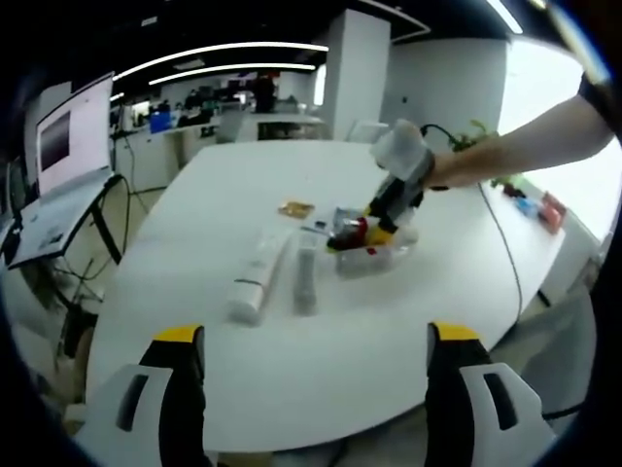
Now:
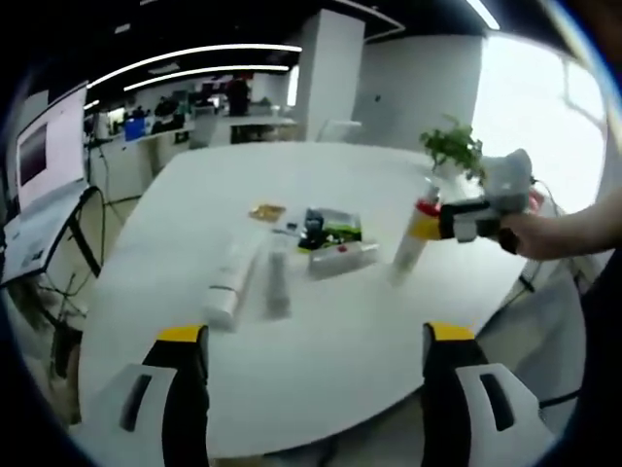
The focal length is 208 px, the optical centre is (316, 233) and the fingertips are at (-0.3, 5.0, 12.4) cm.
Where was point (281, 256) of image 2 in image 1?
[309, 253]
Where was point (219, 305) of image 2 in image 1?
[244, 299]
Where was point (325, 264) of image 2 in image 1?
[353, 264]
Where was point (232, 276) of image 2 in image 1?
[260, 271]
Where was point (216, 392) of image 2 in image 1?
[232, 387]
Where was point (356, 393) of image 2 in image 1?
[373, 396]
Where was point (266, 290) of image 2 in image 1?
[294, 286]
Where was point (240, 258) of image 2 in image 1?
[268, 253]
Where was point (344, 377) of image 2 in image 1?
[364, 379]
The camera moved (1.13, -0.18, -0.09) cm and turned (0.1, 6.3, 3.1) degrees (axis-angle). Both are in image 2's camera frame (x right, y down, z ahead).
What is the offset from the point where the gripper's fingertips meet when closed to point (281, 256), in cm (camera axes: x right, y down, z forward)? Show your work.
Same point in image 1: (309, 253)
Lens distortion: small
With the camera's turn undone = (309, 253) rotated by (-0.1, -6.3, -3.1) degrees = (287, 255)
Shift in x = 287 - 281 = 6 px, too small to triangulate
Depth ≈ 29.8 cm
Right of the camera = (x - centre x) * depth / focal length = (281 - 316) * 29.8 / 208 = -5.0 cm
Down from the camera = (y - centre y) * depth / focal length = (256 - 233) * 29.8 / 208 = 3.3 cm
Offset = (right, down, depth) - fingertips = (-5.0, 3.3, 29.8) - (-0.3, 5.0, 12.4) = (-4.7, -1.7, 17.4) cm
Between the fingers? no
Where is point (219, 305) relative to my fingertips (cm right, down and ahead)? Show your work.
Same point in image 1: (244, 299)
Lens distortion: too large to triangulate
Depth ≈ 21.4 cm
Right of the camera ≈ -11.4 cm
Down from the camera ≈ 8.5 cm
Offset = (right, down, depth) - fingertips = (-11.4, 8.5, 21.4) - (-0.3, 5.0, 12.4) = (-11.1, 3.5, 9.0) cm
Between the fingers? no
